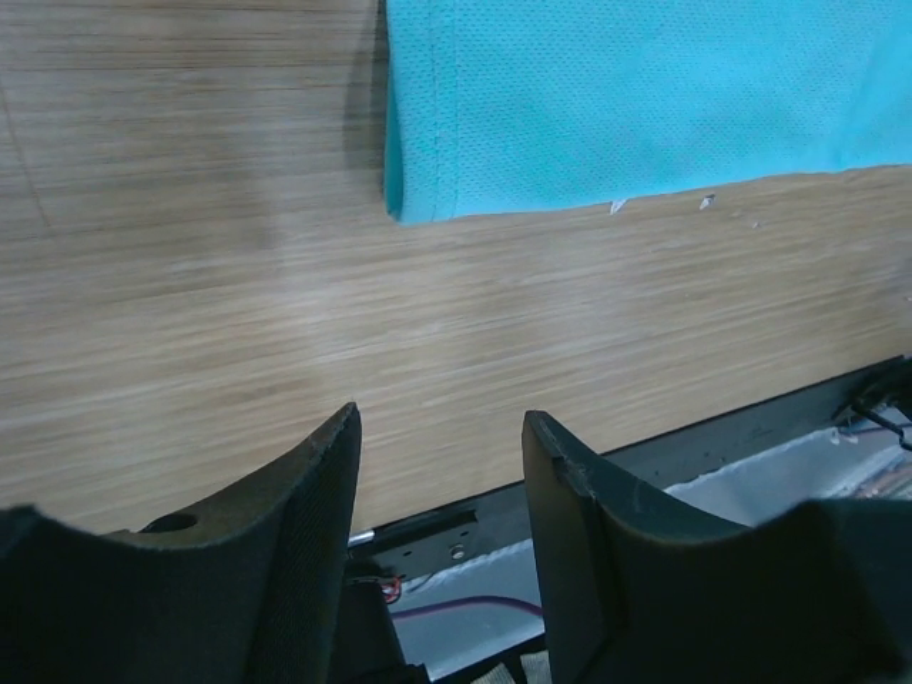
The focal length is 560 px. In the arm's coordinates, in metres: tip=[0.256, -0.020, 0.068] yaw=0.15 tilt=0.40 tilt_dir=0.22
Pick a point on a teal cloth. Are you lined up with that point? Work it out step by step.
Teal cloth: at (530, 106)
Going straight down, the gripper lands at: (375, 275)
Offset right in the image ≈ 0.047 m
Offset up in the image ≈ 0.053 m
Image right, in the arm's axes = (cos(yaw), sin(yaw)) = (cos(0.15), sin(0.15)) = (0.989, 0.149)
Image up, in the arm's axes = (-sin(yaw), cos(yaw)) = (-0.149, 0.989)
Move = offset right × image right + offset up × image up = 0.047 × (0.989, 0.149) + 0.053 × (-0.149, 0.989) = (0.039, 0.059) m
Target = tip + move = (0.256, -0.020) + (0.039, 0.059) = (0.295, 0.039) m
Distance to move = √(0.039² + 0.059²) = 0.071 m
Lined up (within 0.02 m)? 0.071 ≥ 0.02, so no
